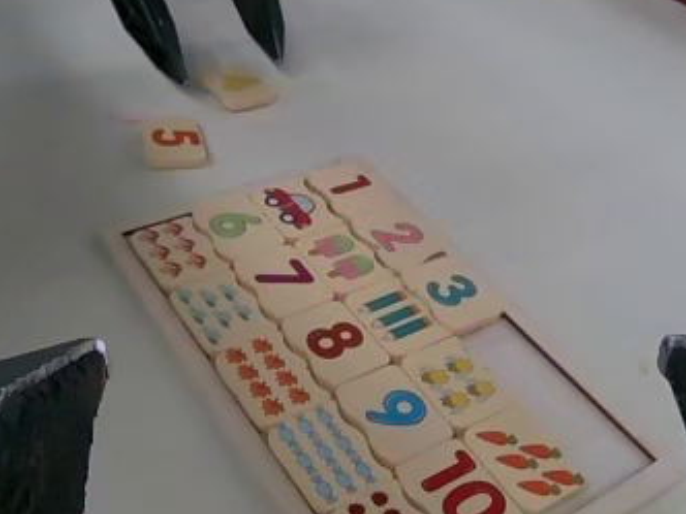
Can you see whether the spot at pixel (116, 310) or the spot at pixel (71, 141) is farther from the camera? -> the spot at pixel (71, 141)
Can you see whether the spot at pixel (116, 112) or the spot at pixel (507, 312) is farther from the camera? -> the spot at pixel (116, 112)
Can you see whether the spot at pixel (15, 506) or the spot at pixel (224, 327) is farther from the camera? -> the spot at pixel (224, 327)
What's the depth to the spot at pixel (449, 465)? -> roughly 25.6 centimetres
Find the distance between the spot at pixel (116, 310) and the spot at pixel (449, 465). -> roughly 13.2 centimetres
